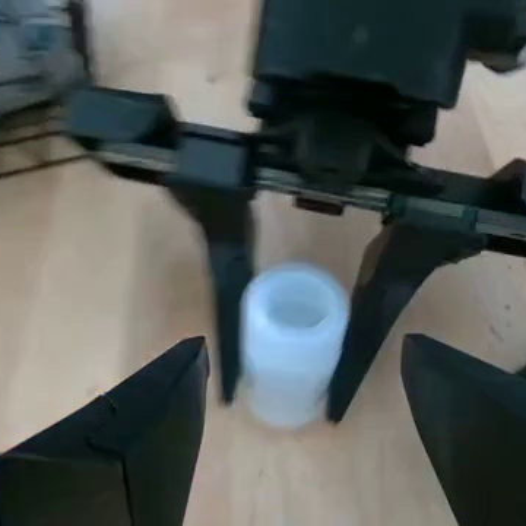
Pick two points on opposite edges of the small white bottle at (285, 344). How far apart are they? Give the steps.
Actual size ~ 3.1 cm
Edges: (240, 342), (341, 348)
Size in the image = sqrt((341 - 240)**2 + (348 - 342)**2) = 101 px
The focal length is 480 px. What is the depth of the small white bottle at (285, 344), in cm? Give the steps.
Distance from the camera = focal length * actual size / size in the image = 480 * 3.1 / 101 = 14.7 cm
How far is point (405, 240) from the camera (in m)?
0.147
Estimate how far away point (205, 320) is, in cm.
20.8
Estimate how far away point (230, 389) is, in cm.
16.0
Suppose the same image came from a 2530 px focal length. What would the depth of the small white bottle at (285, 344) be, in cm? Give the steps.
Distance from the camera = focal length * actual size / size in the image = 2530 * 3.1 / 101 = 77.7 cm
